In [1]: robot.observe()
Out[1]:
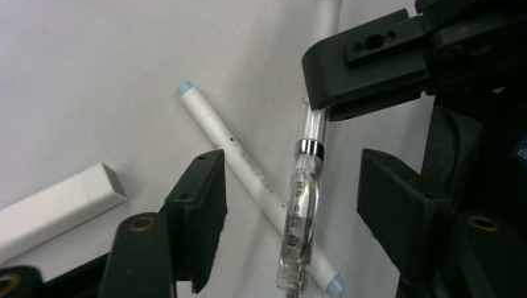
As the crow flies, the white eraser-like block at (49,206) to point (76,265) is 35 mm.
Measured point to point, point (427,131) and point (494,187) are 110 mm apart.
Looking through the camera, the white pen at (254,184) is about 156 mm away.
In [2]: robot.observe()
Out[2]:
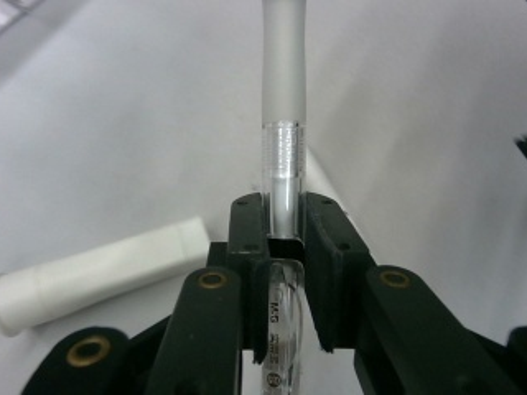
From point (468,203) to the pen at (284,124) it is 126 mm.
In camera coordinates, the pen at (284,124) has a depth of 127 mm.
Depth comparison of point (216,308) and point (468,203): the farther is point (468,203).
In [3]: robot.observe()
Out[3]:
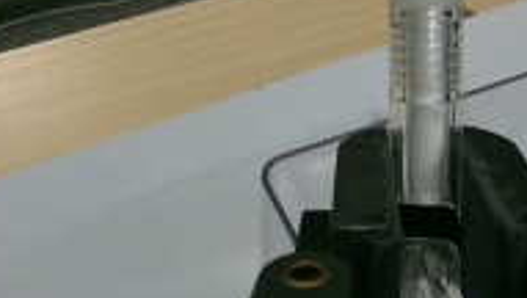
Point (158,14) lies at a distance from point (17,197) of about 153 mm.
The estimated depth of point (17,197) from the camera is 284 mm.
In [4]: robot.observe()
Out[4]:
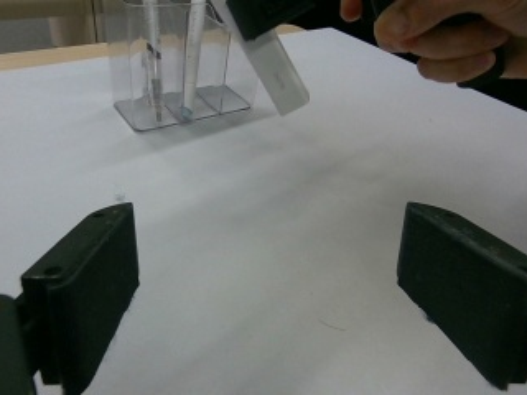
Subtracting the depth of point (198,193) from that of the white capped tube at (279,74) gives -53 mm.
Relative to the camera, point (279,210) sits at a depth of 257 mm.
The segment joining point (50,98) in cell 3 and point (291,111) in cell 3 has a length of 131 mm.
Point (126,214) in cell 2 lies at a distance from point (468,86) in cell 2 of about 213 mm.
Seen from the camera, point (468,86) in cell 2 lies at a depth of 221 mm.
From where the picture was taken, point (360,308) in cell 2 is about 76 mm away.
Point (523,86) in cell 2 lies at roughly 225 mm from the camera.
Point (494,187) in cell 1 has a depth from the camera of 234 mm.
